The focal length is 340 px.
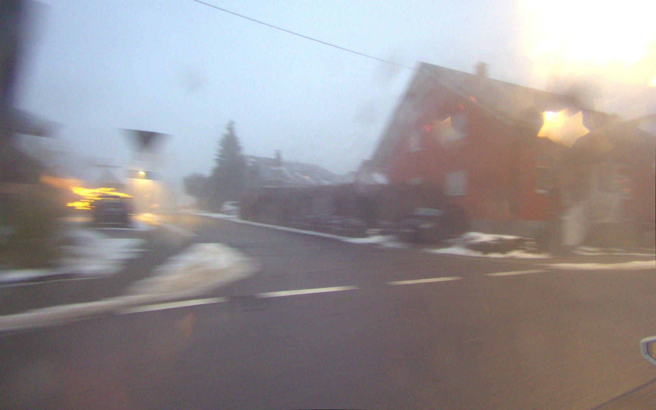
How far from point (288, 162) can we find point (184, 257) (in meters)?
14.5

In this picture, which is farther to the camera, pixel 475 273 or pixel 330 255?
pixel 330 255

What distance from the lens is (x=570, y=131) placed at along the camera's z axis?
14.9 meters

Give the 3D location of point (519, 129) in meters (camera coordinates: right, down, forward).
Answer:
(8.38, -3.33, 14.88)

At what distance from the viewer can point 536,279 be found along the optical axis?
7.12 meters

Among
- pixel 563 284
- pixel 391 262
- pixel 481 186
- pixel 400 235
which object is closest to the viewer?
pixel 563 284

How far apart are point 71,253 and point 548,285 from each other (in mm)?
9055

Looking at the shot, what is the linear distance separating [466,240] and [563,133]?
9.38 metres

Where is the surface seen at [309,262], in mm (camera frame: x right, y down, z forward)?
(-500, 1258, 7977)

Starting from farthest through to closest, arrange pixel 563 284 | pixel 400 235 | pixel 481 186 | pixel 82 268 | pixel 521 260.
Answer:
pixel 481 186 > pixel 400 235 > pixel 521 260 > pixel 563 284 > pixel 82 268

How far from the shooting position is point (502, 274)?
295 inches

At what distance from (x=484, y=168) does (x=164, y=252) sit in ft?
44.9

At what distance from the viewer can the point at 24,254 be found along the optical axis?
5.90m

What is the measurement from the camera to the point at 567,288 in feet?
21.1

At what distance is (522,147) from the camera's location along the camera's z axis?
49.3 ft

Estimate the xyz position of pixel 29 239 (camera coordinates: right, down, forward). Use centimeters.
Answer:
(-536, 55, 599)

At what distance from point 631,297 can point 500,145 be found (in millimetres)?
10220

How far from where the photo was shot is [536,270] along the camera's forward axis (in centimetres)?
810

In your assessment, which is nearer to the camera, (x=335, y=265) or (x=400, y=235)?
(x=335, y=265)

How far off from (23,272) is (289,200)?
14.3m

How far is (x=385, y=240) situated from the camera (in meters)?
12.6

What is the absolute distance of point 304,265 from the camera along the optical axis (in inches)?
299

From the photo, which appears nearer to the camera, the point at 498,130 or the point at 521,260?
the point at 521,260
